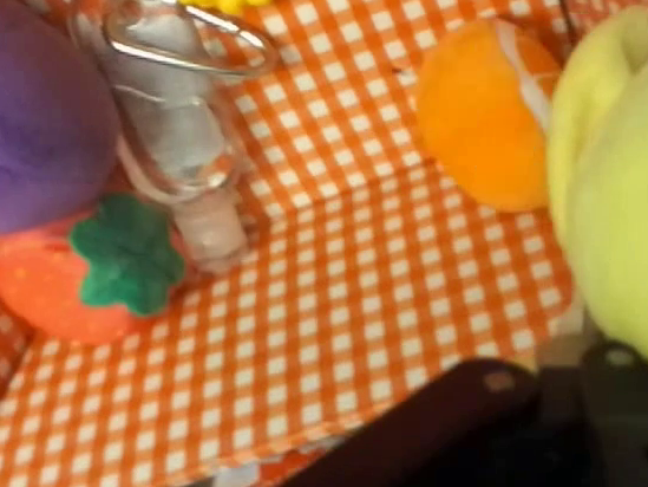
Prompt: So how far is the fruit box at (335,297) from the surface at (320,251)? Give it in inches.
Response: 1.0 inches.

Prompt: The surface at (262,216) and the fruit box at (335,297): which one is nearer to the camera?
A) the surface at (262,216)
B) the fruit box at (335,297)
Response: B

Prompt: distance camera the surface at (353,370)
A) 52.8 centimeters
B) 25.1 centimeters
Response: B

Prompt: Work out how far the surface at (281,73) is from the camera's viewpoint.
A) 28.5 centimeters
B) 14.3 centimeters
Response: A

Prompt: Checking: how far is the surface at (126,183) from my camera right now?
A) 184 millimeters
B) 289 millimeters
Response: B

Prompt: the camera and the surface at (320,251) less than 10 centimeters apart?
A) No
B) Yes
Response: A

